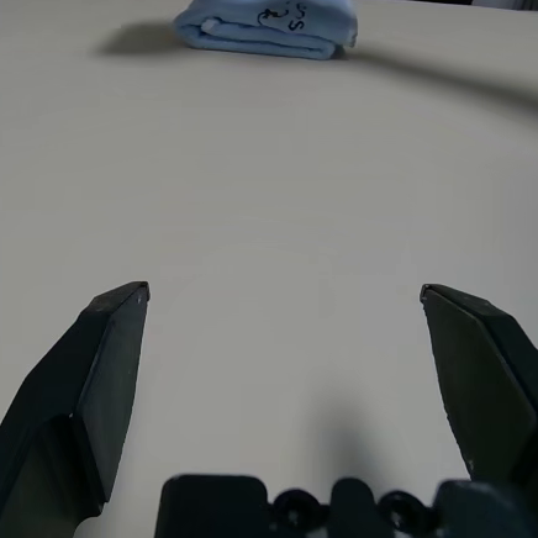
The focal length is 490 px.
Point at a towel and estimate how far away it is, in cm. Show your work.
Position in the image: (259, 11)
Edge pixels: (190, 6), (355, 21)
Size in the image = sqrt((355 - 190)**2 + (21 - 6)**2) = 166 px
True size ~ 16.7 cm
Depth = focal length * true size / size in the image = 490 * 16.7 / 166 = 49.3 cm
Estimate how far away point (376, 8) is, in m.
0.699
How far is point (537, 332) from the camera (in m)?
0.199
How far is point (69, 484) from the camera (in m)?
0.078
